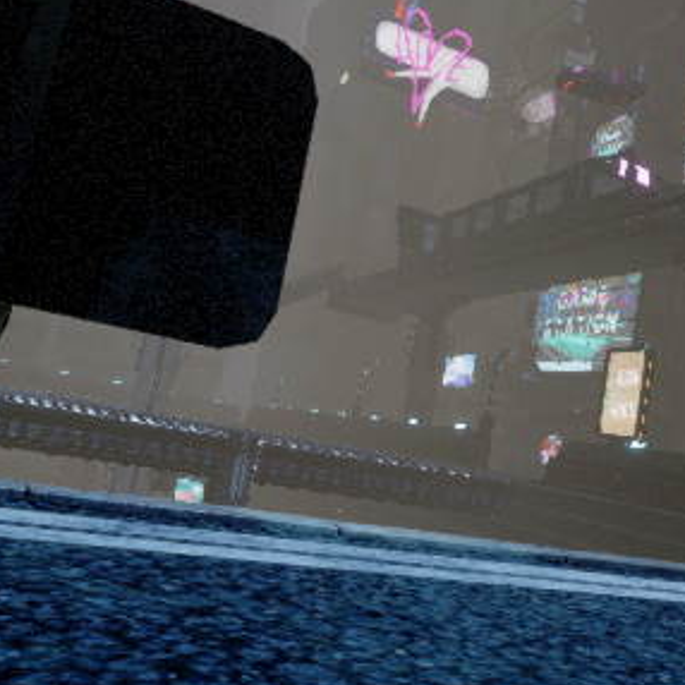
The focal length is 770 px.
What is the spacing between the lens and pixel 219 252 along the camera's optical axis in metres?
4.86

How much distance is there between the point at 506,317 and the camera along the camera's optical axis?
6535 cm

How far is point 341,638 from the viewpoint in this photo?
1585 millimetres

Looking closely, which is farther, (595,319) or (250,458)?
(595,319)

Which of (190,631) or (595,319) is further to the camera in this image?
(595,319)

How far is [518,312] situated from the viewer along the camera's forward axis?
6380cm

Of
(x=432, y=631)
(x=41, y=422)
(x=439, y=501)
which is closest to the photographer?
(x=432, y=631)

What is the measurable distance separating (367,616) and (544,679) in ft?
1.51

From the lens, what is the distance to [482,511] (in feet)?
112

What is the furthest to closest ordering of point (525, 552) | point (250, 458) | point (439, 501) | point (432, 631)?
point (439, 501)
point (250, 458)
point (525, 552)
point (432, 631)

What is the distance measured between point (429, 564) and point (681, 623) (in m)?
0.89

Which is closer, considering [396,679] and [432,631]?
[396,679]

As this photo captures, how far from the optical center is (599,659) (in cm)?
176

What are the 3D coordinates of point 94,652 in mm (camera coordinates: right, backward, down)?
(-394, -1259, 500)

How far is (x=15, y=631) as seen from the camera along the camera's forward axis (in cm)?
131

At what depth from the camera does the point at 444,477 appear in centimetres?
3272

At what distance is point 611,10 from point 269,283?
57.0 meters

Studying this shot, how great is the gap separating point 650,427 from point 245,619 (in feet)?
153

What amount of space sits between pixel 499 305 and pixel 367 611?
6657 cm

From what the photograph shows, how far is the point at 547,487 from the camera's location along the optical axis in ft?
106

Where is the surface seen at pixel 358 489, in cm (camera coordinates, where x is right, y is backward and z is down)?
(76, -3173, 612)

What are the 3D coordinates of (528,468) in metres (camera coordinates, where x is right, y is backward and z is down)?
(12.66, -50.77, 8.49)

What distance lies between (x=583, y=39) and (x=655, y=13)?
17013 mm
